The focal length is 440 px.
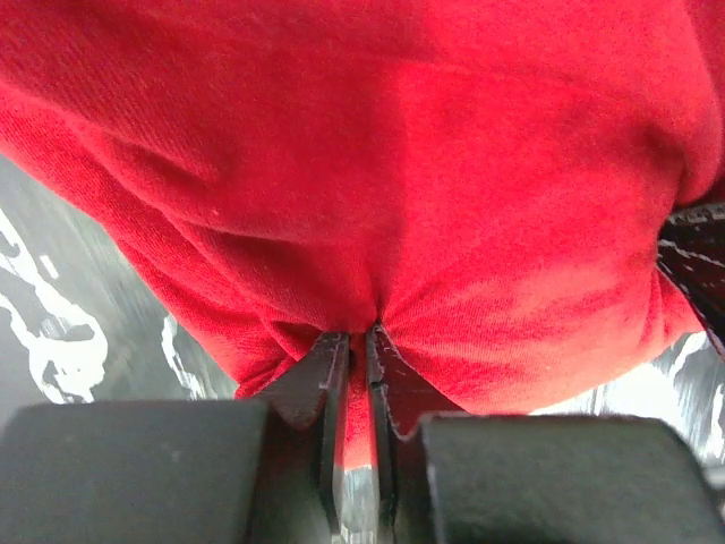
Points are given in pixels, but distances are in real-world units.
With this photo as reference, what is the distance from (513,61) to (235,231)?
0.088m

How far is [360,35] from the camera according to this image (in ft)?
0.362

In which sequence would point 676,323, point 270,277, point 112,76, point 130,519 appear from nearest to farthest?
point 130,519
point 112,76
point 270,277
point 676,323

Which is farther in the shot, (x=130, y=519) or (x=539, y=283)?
(x=539, y=283)

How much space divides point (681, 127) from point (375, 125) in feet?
0.304

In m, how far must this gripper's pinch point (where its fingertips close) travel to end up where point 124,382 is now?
0.087

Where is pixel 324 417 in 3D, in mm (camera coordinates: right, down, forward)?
(-7, 25, 78)

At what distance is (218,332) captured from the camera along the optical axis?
131 mm

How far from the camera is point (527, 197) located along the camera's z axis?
0.129 metres

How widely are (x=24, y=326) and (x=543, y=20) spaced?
180 millimetres

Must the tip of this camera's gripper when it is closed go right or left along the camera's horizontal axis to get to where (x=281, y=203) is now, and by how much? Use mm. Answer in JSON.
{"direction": "left", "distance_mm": 20}

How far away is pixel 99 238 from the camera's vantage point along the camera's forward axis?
13.4cm

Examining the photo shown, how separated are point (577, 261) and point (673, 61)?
0.061 meters

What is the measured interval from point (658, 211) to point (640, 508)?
0.445 ft

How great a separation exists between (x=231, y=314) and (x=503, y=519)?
11.2cm

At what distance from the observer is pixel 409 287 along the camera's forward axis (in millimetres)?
134

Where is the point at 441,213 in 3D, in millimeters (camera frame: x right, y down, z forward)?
(22, -18, 129)

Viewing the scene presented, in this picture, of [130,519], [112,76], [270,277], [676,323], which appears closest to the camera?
[130,519]

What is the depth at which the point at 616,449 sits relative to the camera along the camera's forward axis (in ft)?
0.105

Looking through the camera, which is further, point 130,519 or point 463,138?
point 463,138

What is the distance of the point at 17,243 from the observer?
0.131 meters

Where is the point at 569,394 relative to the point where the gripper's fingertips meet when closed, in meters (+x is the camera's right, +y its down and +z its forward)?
(0.079, 0.026, 0.016)

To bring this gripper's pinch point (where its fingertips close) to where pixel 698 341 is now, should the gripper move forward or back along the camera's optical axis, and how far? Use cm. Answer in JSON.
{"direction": "forward", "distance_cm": 4.4}

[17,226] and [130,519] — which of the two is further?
[17,226]

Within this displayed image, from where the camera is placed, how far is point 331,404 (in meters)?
0.087

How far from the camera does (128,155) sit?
10.6cm

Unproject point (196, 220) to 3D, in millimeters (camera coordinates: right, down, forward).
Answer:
(-43, -14, 113)
